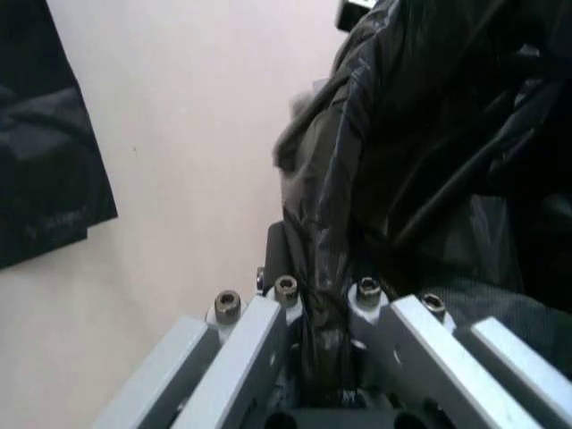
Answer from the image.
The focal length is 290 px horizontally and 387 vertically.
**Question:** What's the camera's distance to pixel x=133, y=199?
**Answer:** 46.3 cm

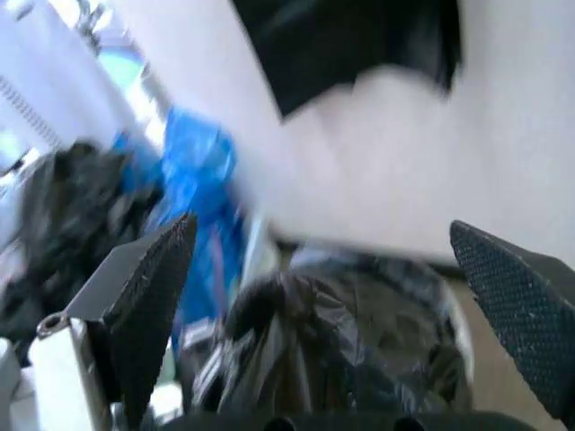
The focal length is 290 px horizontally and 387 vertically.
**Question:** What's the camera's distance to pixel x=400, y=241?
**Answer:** 65.1 cm

